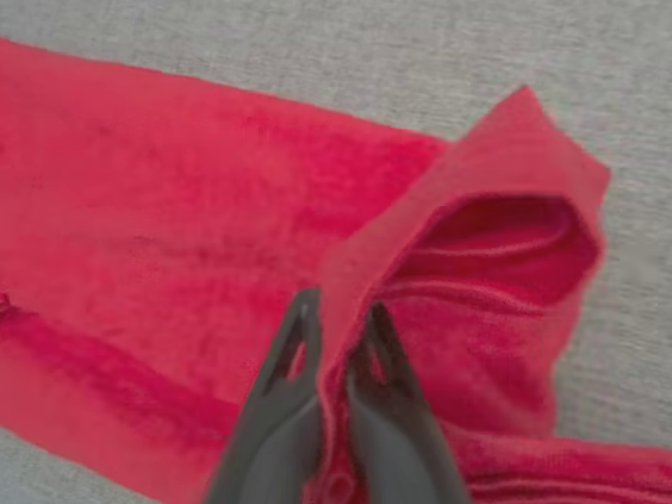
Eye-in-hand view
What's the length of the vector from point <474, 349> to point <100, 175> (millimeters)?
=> 141
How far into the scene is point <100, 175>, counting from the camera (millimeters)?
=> 207
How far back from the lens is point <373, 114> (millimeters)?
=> 188
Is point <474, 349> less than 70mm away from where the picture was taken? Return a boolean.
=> false
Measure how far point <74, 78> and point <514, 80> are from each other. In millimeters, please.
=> 156
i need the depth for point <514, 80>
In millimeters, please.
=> 177
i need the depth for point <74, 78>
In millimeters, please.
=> 215
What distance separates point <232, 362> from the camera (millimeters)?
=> 186
